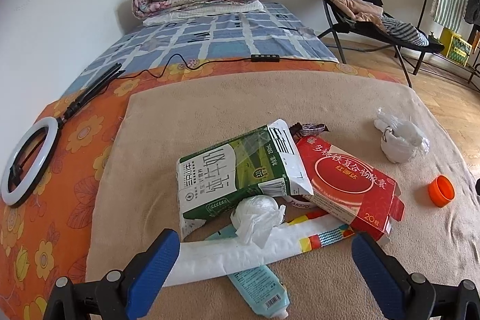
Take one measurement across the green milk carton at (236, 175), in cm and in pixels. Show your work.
Real size ≈ 12.8 cm
Edges: (178, 196), (299, 154)
Size in pixels = √((299 - 178)² + (196 - 154)²) = 128 px
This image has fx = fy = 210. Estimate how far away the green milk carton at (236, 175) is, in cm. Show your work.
Depth = focal length · real size / size in pixels = 210 · 12.8 / 128 = 21.0 cm
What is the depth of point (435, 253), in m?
0.192
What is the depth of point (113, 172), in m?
0.246
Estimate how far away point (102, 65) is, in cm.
56.4
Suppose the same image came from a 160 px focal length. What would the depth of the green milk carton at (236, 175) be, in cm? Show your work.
Depth = focal length · real size / size in pixels = 160 · 12.8 / 128 = 16.0 cm
